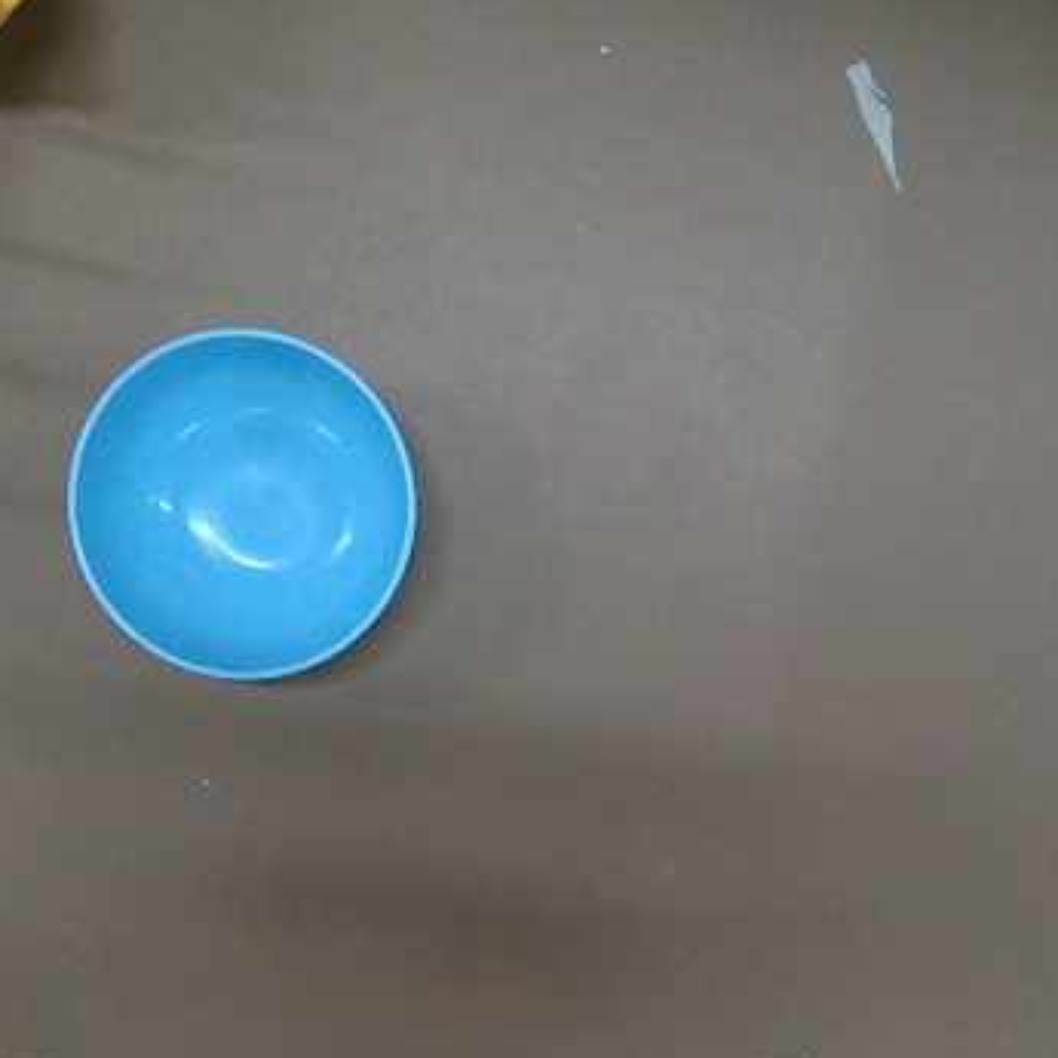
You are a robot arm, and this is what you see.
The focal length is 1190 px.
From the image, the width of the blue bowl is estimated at 13.5 cm.
